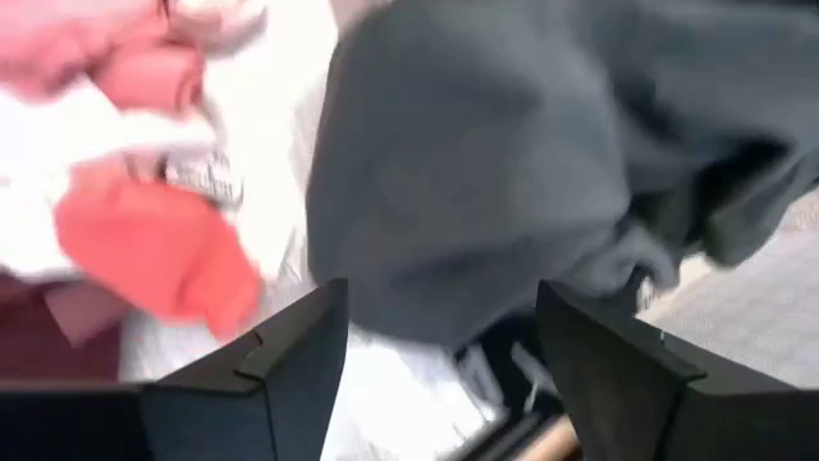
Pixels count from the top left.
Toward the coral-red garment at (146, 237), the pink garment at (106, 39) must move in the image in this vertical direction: down.
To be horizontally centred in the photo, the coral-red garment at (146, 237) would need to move right.
